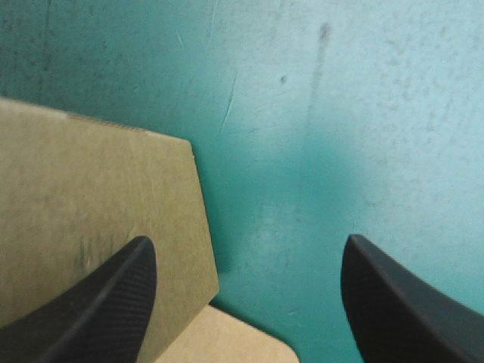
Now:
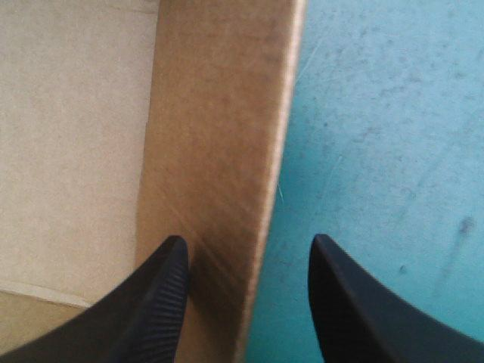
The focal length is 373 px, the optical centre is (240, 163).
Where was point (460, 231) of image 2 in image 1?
[322, 37]
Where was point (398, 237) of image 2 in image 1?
[275, 53]
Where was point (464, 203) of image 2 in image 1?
[320, 12]
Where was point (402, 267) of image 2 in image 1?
[282, 78]
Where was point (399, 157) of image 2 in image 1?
out of view
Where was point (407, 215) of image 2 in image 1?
[277, 33]
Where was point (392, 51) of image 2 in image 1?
out of view
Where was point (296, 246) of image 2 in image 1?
[198, 80]
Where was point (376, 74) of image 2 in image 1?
out of view
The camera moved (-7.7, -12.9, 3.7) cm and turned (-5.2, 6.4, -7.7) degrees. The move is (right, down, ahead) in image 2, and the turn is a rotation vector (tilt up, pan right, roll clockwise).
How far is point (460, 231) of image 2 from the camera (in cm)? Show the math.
Match in image 1: (322, 37)
Lens distortion: small
Corrected for the turn = (322, 37) rotated by (5.2, -6.4, 7.7) degrees = (300, 11)
Disparity in y = 11 - 231 = -220 px
Pixels from centre = 11 - 163 = -152 px
Depth = (focal length * move down - pixels from centre * move ahead) / disparity = (373 * (-12.9) - (-152) * 3.7) / (-220) = (-4811.7 - (-562.4)) / (-220) = -4249.3 / (-220) = 19.3 cm
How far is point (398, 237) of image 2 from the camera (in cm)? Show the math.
Match in image 1: (275, 53)
Lens distortion: small
Corrected for the turn = (275, 53) rotated by (5.2, -6.4, 7.7) degrees = (251, 19)
Disparity in y = 19 - 237 = -218 px
Pixels from centre = 19 - 163 = -144 px
Depth = (focal length * move down - pixels from centre * move ahead) / disparity = (373 * (-12.9) - (-144) * 3.7) / (-218) = (-4811.7 - (-532.8)) / (-218) = -4278.9 / (-218) = 19.6 cm
